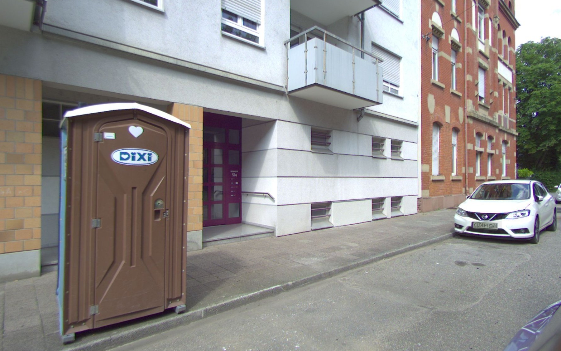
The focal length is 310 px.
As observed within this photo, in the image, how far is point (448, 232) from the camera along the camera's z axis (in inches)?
328

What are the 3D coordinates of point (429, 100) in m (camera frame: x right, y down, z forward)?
(6.41, -3.10, 13.21)

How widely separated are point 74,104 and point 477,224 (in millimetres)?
9400

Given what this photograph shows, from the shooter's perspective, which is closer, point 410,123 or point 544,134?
point 410,123

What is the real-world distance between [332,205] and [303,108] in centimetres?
284

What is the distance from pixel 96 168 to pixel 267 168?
521 cm

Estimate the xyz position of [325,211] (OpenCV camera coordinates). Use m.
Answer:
(1.32, 1.02, 9.08)

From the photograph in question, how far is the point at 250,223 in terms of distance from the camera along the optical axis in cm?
848

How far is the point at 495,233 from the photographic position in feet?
24.2

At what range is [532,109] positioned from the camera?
1284 inches

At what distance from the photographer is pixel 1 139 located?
4353mm

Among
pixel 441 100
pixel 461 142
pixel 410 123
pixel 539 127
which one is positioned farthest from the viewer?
pixel 539 127

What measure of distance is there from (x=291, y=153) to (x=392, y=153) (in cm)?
536

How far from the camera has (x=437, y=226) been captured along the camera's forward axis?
9.42 m

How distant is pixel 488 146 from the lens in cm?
1793

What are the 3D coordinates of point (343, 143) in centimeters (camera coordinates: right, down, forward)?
(192, -93, 939)

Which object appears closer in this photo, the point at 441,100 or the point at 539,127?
the point at 441,100

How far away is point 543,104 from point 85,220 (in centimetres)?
4209

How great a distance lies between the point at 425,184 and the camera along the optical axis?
12968mm

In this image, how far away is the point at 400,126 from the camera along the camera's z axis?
11701mm

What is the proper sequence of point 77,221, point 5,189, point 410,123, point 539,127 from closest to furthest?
point 77,221 < point 5,189 < point 410,123 < point 539,127

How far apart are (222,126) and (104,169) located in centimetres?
556

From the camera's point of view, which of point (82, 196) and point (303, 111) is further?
point (303, 111)
